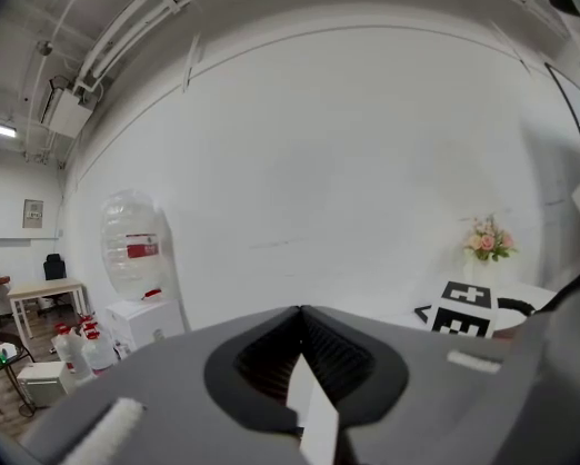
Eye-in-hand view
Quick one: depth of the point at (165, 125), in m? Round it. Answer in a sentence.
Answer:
The z-distance from the camera to the point at (165, 125) is 0.76 meters.
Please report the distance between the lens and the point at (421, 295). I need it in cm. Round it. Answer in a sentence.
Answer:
The point at (421, 295) sits 47 centimeters from the camera.
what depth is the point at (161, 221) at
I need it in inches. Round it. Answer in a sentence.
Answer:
The point at (161, 221) sits 29 inches from the camera.
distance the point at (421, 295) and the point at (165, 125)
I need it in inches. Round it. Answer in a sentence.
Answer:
As the crow flies, the point at (421, 295) to the point at (165, 125) is 60 inches.
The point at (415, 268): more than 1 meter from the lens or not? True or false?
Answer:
False
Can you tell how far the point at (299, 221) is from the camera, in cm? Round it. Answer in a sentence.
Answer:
Looking through the camera, the point at (299, 221) is about 57 centimeters away.
